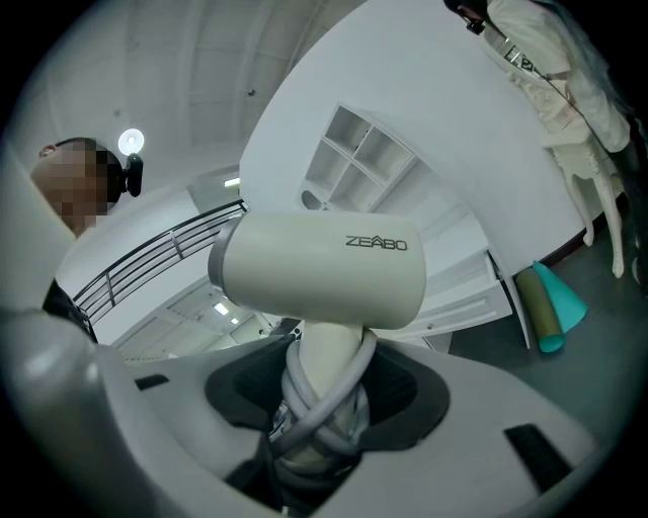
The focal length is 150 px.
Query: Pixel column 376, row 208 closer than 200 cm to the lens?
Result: yes
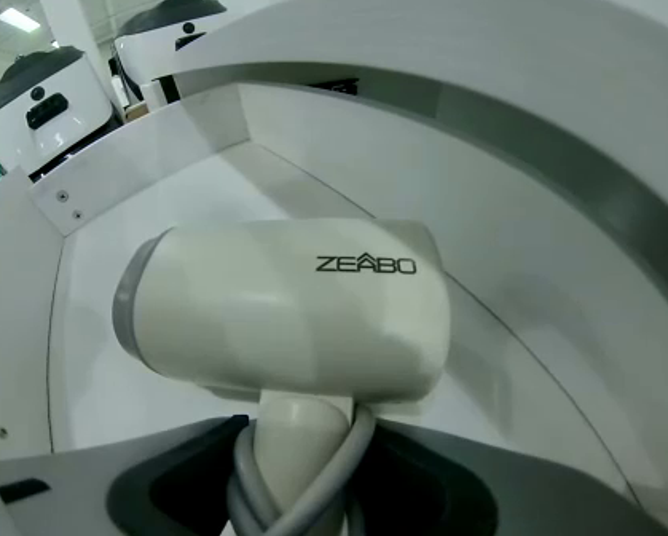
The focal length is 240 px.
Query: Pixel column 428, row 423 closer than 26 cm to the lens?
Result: yes
